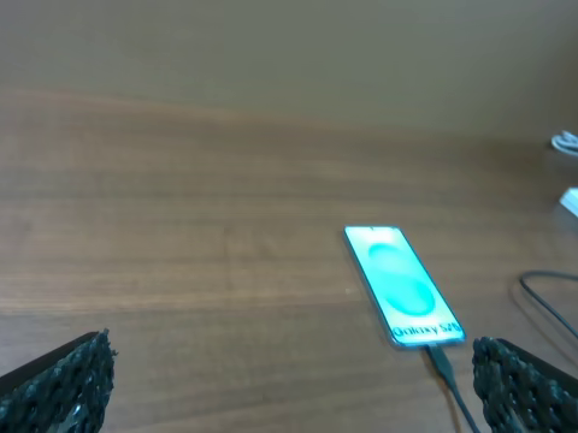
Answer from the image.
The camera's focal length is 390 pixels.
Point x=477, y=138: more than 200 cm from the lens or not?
No.
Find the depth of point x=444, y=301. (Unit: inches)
13.9 in or so.
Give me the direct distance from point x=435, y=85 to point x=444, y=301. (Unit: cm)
Looks like 45.8 cm.
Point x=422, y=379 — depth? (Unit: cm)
I'd say 29.2 cm.
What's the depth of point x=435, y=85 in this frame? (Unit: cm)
About 67.4 cm from the camera.
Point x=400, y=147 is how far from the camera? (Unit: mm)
The camera is 638 mm from point x=400, y=147.
